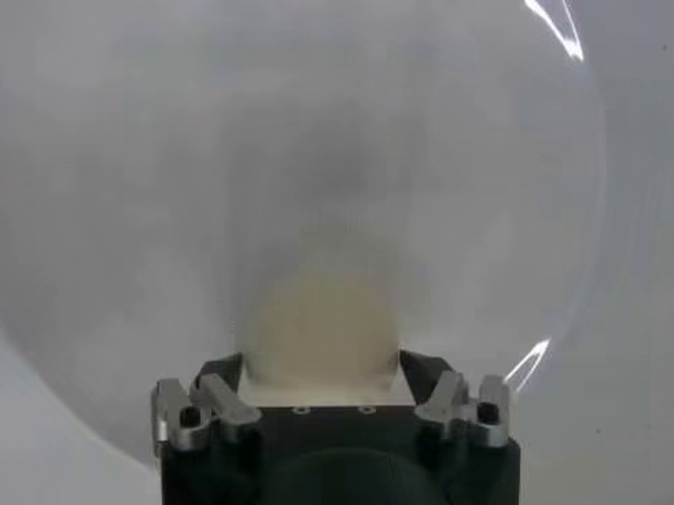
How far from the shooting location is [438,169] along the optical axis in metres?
0.245

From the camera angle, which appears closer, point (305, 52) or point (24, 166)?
point (24, 166)

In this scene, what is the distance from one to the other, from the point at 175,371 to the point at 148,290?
4.2 centimetres

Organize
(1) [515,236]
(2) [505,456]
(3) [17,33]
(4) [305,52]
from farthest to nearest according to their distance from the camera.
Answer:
(1) [515,236] > (4) [305,52] > (3) [17,33] > (2) [505,456]

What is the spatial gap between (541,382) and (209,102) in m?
0.241

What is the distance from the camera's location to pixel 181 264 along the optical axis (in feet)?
0.697

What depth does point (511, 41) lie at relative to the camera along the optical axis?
9.71 inches

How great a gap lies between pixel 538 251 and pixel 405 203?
0.086 metres

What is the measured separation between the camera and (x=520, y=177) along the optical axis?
0.259 meters

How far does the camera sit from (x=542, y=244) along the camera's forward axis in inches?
10.48

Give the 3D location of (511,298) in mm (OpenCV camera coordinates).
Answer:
(99, 26, 266)

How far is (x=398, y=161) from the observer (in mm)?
239

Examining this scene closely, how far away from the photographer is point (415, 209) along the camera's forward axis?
24.3 cm

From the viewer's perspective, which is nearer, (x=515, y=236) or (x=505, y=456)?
(x=505, y=456)

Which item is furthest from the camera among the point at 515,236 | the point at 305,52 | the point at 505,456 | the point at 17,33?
the point at 515,236

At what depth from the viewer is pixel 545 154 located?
0.844 ft

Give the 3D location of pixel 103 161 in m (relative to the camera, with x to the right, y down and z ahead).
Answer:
(-0.105, -0.041, 0.198)

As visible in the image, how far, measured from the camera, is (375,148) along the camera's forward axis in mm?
235

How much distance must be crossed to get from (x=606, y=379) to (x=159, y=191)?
28.2cm

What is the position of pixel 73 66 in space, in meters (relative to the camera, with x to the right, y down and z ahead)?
(-0.114, -0.081, 0.189)

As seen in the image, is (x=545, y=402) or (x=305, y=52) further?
(x=545, y=402)

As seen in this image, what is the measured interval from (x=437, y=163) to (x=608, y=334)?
0.155 meters

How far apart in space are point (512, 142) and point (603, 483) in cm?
22.7
